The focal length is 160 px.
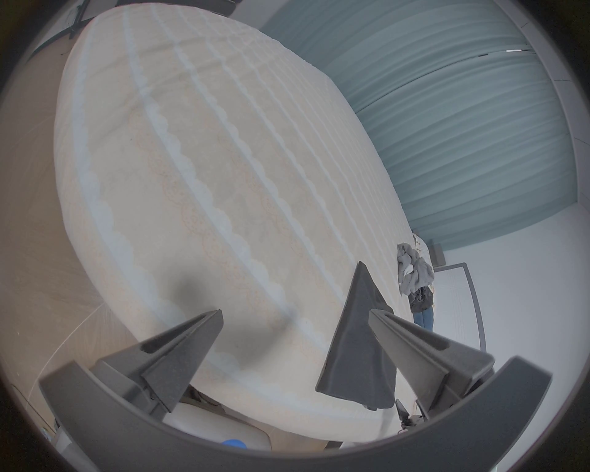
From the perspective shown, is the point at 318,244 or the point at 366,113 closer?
the point at 318,244

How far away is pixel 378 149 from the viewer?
125.1 centimetres

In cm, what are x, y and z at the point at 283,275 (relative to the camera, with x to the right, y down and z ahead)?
(-1.1, 4.1, 16.2)

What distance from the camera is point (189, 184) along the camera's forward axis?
0.379ft

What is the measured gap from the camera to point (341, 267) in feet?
0.801

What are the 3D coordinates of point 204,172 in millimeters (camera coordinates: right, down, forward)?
(-82, -58, 128)

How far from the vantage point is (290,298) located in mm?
161

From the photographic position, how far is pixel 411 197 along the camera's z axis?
4.315 feet

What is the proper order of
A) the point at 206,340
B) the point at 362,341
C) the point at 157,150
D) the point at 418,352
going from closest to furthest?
the point at 418,352 < the point at 206,340 < the point at 157,150 < the point at 362,341

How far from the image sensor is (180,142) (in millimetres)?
114

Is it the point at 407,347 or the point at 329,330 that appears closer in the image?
the point at 407,347

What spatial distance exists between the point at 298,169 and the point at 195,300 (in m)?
0.213

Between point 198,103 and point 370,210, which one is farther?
point 370,210

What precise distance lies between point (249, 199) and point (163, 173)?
83 mm

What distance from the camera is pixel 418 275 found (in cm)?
49.2

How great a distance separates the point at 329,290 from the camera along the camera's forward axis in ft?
0.689

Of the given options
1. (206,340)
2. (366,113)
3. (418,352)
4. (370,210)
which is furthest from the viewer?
(366,113)

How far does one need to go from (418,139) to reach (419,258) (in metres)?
1.189

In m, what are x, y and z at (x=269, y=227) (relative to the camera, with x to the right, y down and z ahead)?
(-0.026, -0.009, 0.166)

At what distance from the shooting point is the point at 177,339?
0.051 meters

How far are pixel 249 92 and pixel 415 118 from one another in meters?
1.536

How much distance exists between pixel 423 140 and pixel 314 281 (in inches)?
63.99

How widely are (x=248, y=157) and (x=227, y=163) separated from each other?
0.032 metres
